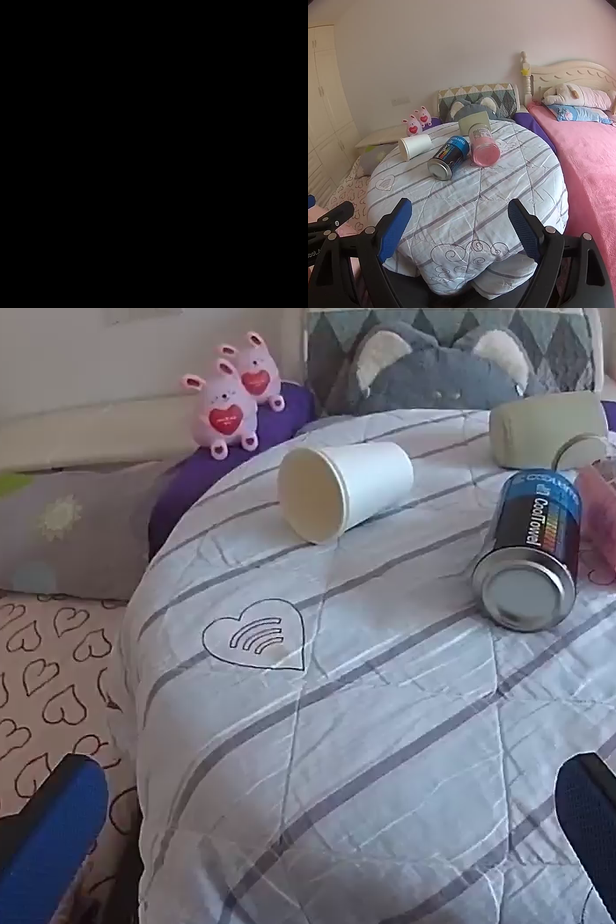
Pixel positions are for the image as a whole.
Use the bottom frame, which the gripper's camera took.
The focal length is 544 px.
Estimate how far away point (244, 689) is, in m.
0.30
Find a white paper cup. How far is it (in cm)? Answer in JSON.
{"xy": [345, 490], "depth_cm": 37.2}
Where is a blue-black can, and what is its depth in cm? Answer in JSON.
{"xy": [530, 552], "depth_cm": 29.5}
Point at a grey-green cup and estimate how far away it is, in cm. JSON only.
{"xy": [547, 428], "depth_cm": 45.2}
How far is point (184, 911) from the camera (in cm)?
28.5
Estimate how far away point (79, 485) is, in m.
1.13
